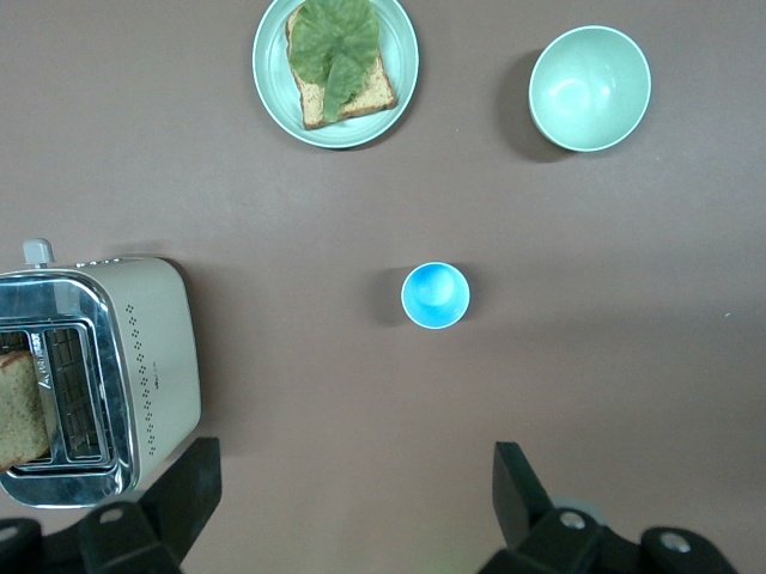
To close the horizontal gap between the bright blue cup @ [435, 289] and the gripper by moving only the gripper, should it be shifted right or left? Format: JSON

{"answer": "right"}

Placing cropped thumbnails of the toaster and the bright blue cup side by side in their original left-to-right order, which would be at the right end, the toaster or the bright blue cup? Format: JSON

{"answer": "the bright blue cup"}

Fill the blank with right or left so the sentence is incorrect for the camera view: 'The gripper is not to the ___ of the toaster.'
Format: JSON

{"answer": "right"}

